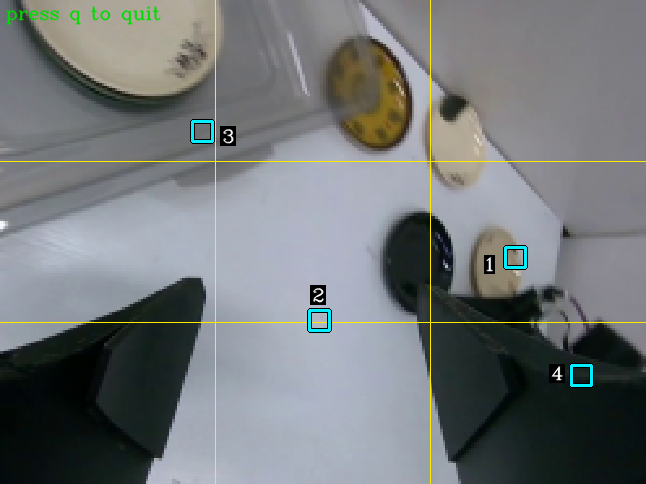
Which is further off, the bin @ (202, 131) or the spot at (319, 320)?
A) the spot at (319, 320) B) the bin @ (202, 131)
A
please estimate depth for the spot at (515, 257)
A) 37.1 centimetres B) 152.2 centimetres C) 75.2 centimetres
C
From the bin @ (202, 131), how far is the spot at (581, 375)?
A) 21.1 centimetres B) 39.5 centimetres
B
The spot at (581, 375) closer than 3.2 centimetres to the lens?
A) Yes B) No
B
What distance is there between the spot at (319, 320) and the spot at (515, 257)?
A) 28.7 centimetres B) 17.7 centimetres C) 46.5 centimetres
C
